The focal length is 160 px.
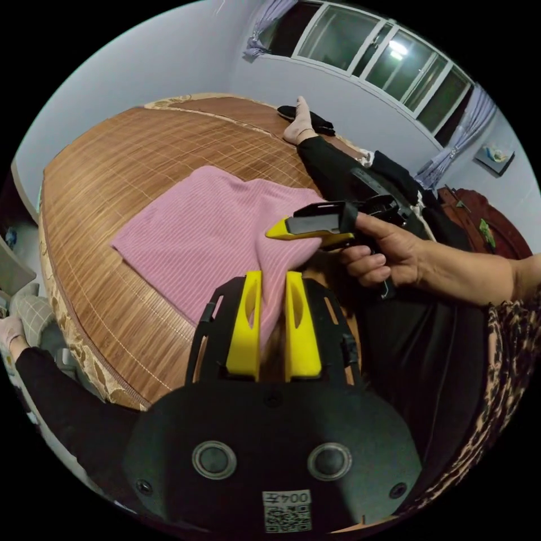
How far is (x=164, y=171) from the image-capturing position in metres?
0.301

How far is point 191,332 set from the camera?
199 mm

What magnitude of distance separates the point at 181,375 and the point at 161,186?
0.379 metres

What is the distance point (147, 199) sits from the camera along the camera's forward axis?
25.6cm

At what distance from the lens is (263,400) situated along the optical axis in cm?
4.5

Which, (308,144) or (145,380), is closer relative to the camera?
(145,380)

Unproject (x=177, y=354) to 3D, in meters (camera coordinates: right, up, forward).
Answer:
(-0.131, -0.108, 0.180)

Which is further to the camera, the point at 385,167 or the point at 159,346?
the point at 385,167

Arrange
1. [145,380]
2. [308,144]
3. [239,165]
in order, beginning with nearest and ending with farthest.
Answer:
[145,380]
[239,165]
[308,144]

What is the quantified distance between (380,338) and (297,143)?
2.446 feet

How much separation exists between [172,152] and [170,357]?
21.14 inches

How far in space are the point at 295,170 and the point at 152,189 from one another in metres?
0.419

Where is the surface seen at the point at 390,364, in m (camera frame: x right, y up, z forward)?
(0.207, -0.156, 0.207)

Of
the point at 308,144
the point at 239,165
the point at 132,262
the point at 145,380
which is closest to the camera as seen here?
the point at 145,380

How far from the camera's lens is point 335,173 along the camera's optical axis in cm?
39.3

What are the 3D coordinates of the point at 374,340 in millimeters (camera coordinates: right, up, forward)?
(201, -129, 263)

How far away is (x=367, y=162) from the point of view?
473 millimetres

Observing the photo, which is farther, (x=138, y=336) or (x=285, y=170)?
(x=285, y=170)

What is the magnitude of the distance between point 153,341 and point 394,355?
382mm

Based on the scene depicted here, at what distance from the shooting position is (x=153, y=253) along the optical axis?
20.9 centimetres

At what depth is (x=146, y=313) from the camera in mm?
186

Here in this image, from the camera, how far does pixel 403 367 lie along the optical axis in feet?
0.575

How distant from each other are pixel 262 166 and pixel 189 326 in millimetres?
454
